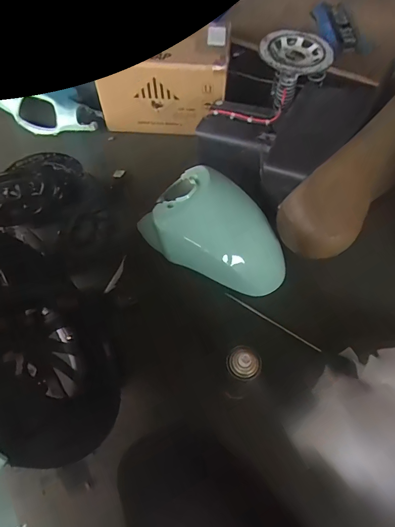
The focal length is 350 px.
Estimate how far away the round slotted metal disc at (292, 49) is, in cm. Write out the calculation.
Endpoints: (258, 46), (334, 59)
Real span ≈ 20.4 cm
Apparent span = √((334 - 258)² + (59 - 46)²) = 77 px
Distance from the camera = focal length × real span / apparent span = 350 × 20.4 / 77 = 92.7 cm
